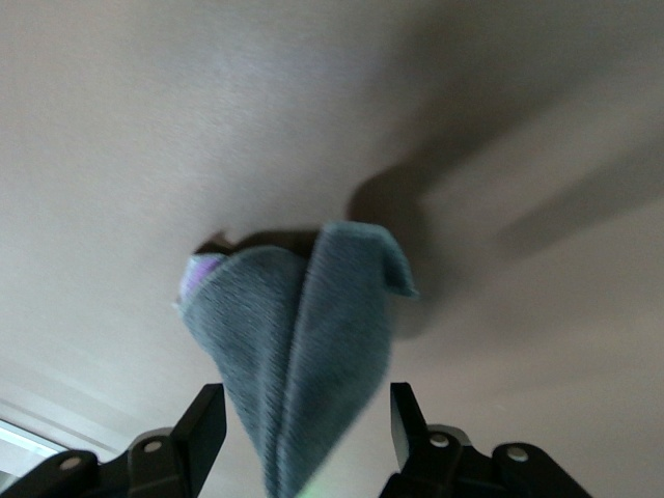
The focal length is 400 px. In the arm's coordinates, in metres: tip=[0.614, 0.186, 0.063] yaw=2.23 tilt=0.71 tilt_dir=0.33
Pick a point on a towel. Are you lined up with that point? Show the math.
Towel: at (292, 326)
Where the gripper would land if lowered vertically: (308, 396)
Error right in the picture ≈ -0.017 m
Error up in the picture ≈ 0.003 m
Picture right, in the arm's axes = (cos(yaw), sin(yaw)) = (cos(2.23), sin(2.23)) = (-0.612, 0.790)
Picture up, in the arm's axes = (-sin(yaw), cos(yaw)) = (-0.790, -0.612)
Move = error right * picture right + error up * picture up = -0.017 * (-0.612, 0.790) + 0.003 * (-0.790, -0.612) = (0.008, -0.015) m
New position = tip + move = (0.614, 0.186) + (0.008, -0.015) = (0.622, 0.171) m
Length of the move = sqrt(0.008^2 + (-0.015)^2) = 0.017 m
Lined up (within 0.02 m)? 0.017 < 0.02, so yes
